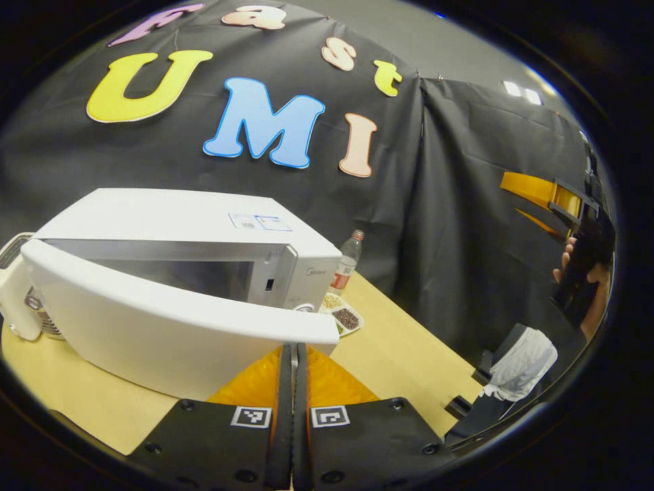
Which sits closer to the camera, the spot at (261, 155) or the microwave oven at (183, 239), in this frame? Reply in plain English.
The microwave oven at (183, 239) is nearer.
What's the distance to the wooden table at (401, 341) from the camera position? Reply in plain English.
21.6 inches or so.
Can you tell if the spot at (353, 367) is more than 11 inches away from the camera?
yes
Estimate the camera's range to the spot at (158, 289). Reply in plain English.
Maybe 4.6 inches.
Report the depth difference of the spot at (417, 121) with respect to the spot at (133, 191). Reply in plain English.
Approximately 23.1 inches.
Which one is farther, camera-wise: the spot at (413, 215) or the plastic bottle at (347, 262)? Reply in plain English.
The spot at (413, 215) is the farther one.
What distance separates the spot at (322, 152) from the camera? Reply in plain English.
About 28.3 inches from the camera.
